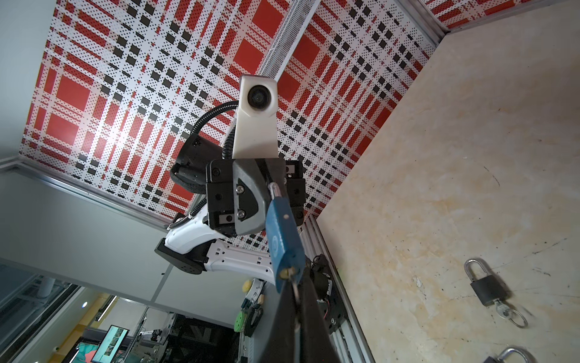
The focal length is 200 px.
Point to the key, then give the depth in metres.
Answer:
(294, 287), 0.083 metres

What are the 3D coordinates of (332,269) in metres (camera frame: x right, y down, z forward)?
(0.110, 0.246, 0.585)

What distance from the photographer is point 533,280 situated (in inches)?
10.26

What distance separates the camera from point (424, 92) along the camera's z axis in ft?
1.959

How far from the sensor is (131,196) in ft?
2.361

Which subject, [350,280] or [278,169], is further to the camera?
[350,280]

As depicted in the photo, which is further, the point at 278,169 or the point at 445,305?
the point at 445,305

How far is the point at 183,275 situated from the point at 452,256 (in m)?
0.954

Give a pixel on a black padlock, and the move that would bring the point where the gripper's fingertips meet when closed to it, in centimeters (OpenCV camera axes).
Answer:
(488,289), offset (27.3, 9.6, 19.0)

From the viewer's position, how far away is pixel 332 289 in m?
0.540

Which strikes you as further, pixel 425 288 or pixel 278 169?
pixel 425 288

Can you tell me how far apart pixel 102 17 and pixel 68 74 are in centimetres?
18.2

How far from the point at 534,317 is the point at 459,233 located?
0.130 meters

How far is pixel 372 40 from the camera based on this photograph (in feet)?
2.192

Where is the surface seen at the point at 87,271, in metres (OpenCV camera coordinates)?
(-0.812, 0.346, 0.796)

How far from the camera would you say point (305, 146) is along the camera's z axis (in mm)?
754

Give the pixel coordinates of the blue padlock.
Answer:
(282, 239)

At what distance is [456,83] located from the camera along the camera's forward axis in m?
0.511

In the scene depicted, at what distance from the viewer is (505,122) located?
1.228ft

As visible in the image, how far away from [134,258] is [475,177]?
1.102 metres
